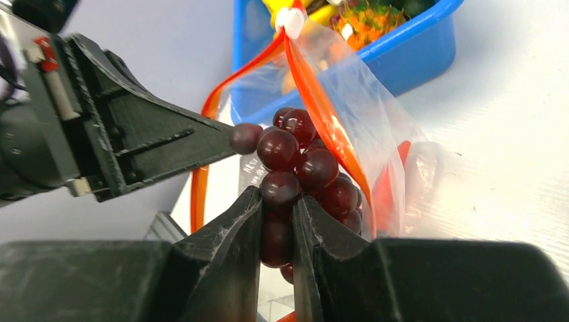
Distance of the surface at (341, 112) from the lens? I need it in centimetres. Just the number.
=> 15.9
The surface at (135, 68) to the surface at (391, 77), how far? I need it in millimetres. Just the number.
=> 494
